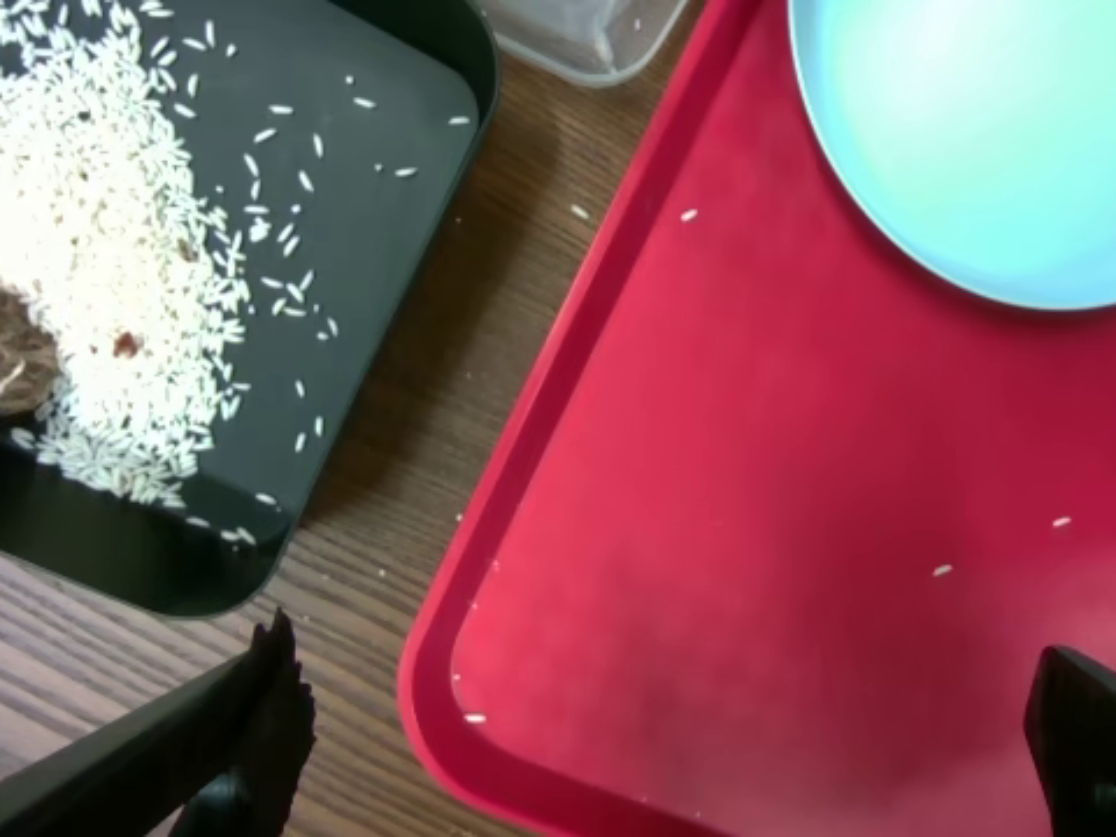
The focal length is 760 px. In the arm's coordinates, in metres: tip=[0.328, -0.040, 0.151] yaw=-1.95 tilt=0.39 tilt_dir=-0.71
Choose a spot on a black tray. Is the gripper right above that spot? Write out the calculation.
Black tray: at (412, 47)
Going straight down, the gripper lands at: (602, 477)
Gap right in the image ~ -0.059 m
Gap up in the image ~ 0.134 m
Image right, in the arm's axes = (cos(yaw), sin(yaw)) = (cos(-1.95), sin(-1.95)) = (-0.370, -0.929)
Image up, in the arm's axes = (-sin(yaw), cos(yaw)) = (0.929, -0.370)
Move = gap right * image right + gap up * image up = -0.059 * (-0.370, -0.929) + 0.134 * (0.929, -0.370) = (0.146, 0.005) m
Goal = tip + move = (0.328, -0.040) + (0.146, 0.005) = (0.474, -0.035) m
Length of the move = sqrt(0.146**2 + 0.005**2) = 0.146 m
Lined up (within 0.02 m)? 0.146 >= 0.02, so no
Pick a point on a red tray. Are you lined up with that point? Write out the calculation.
Red tray: at (810, 428)
Going straight down, the gripper lands at: (602, 477)
Gap right in the image ~ 0.071 m
Gap up in the image ~ 0.016 m
Image right, in the arm's axes = (cos(yaw), sin(yaw)) = (cos(-1.95), sin(-1.95)) = (-0.370, -0.929)
Image up, in the arm's axes = (-sin(yaw), cos(yaw)) = (0.929, -0.370)
Move = gap right * image right + gap up * image up = 0.071 * (-0.370, -0.929) + 0.016 * (0.929, -0.370) = (-0.011, -0.072) m
Goal = tip + move = (0.328, -0.040) + (-0.011, -0.072) = (0.317, -0.112) m
Length of the move = sqrt((-0.011)**2 + (-0.072)**2) = 0.073 m
Lined up (within 0.02 m)? 0.073 >= 0.02, so no
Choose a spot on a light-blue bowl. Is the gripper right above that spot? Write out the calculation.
Light-blue bowl: at (1063, 138)
Going straight down, the gripper lands at: (602, 477)
Gap right in the image ~ 0.158 m
Gap up in the image ~ 0.118 m
Image right, in the arm's axes = (cos(yaw), sin(yaw)) = (cos(-1.95), sin(-1.95)) = (-0.370, -0.929)
Image up, in the arm's axes = (-sin(yaw), cos(yaw)) = (0.929, -0.370)
Move = gap right * image right + gap up * image up = 0.158 * (-0.370, -0.929) + 0.118 * (0.929, -0.370) = (0.051, -0.190) m
Goal = tip + move = (0.328, -0.040) + (0.051, -0.190) = (0.379, -0.230) m
Length of the move = sqrt(0.051**2 + (-0.190)**2) = 0.197 m
Lined up (within 0.02 m)? 0.197 >= 0.02, so no
